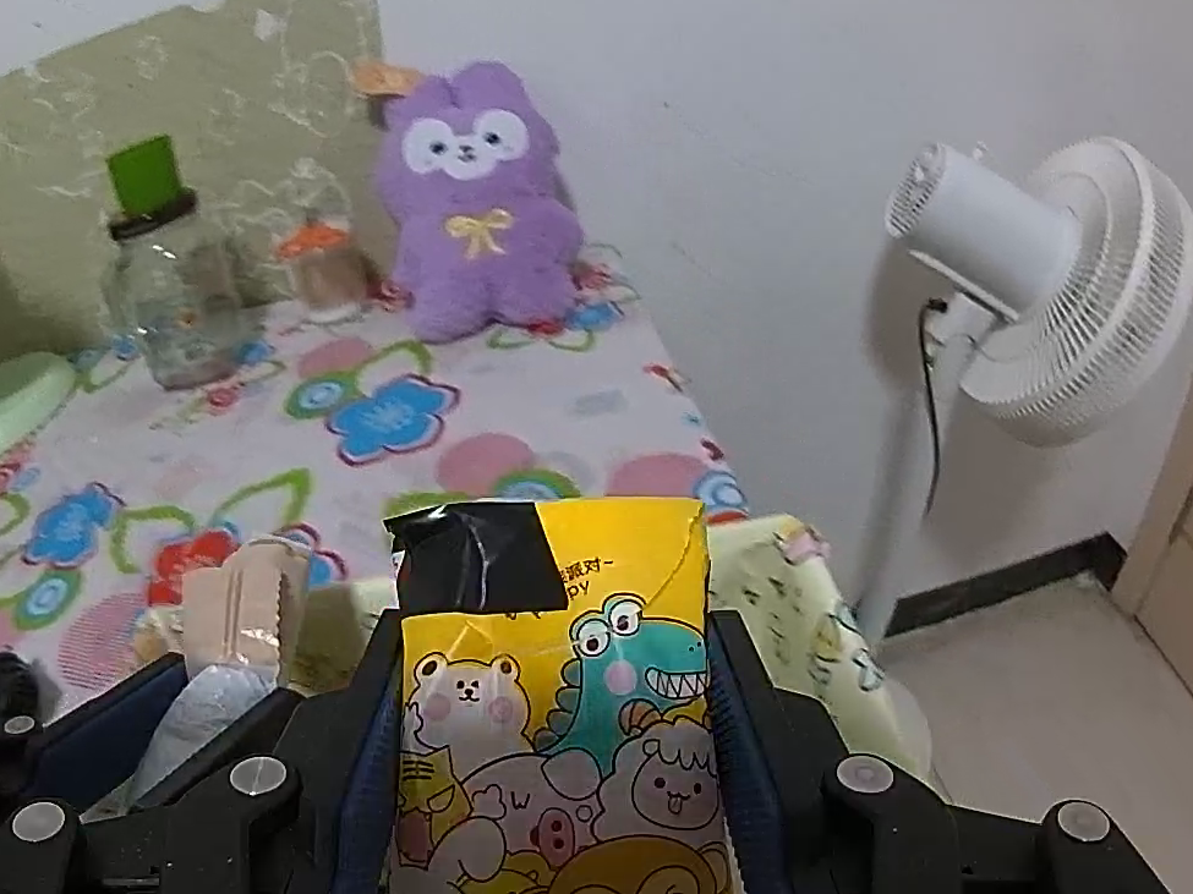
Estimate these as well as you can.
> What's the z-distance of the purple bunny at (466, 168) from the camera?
approximately 50.5 centimeters
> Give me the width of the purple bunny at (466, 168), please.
approximately 12.1 centimeters
